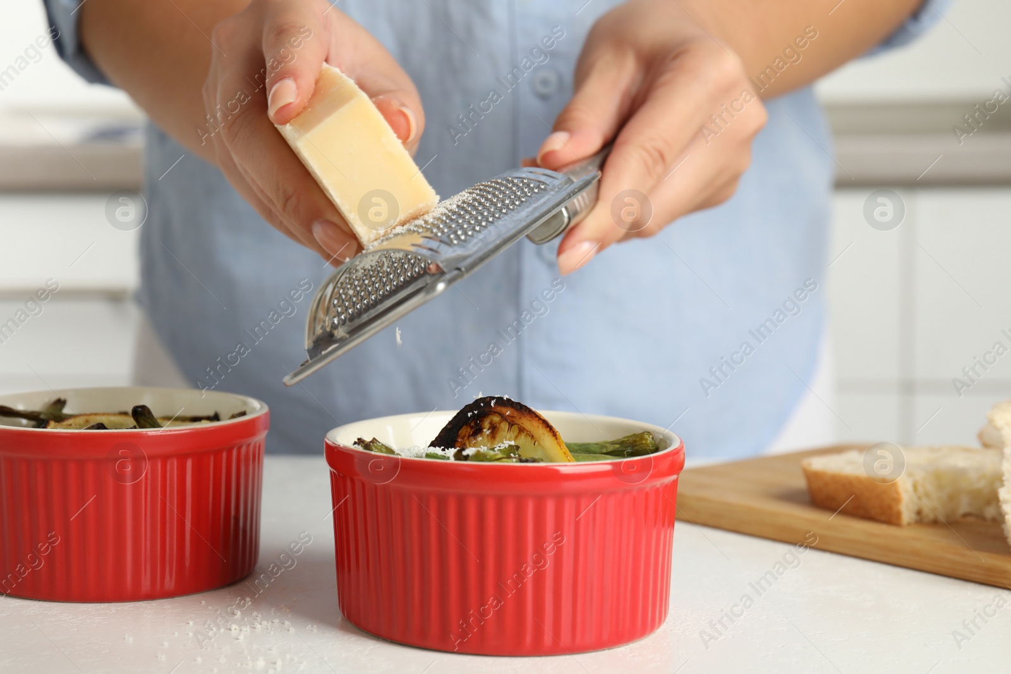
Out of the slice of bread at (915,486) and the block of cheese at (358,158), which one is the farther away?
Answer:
the slice of bread
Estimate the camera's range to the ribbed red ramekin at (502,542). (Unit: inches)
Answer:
15.7 inches
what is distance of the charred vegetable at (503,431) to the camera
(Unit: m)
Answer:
0.421 metres
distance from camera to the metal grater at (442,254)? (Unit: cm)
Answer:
40.5 centimetres
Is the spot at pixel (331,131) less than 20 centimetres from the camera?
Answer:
no
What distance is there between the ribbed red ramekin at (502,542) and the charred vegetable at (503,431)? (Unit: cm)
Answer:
3.6 centimetres
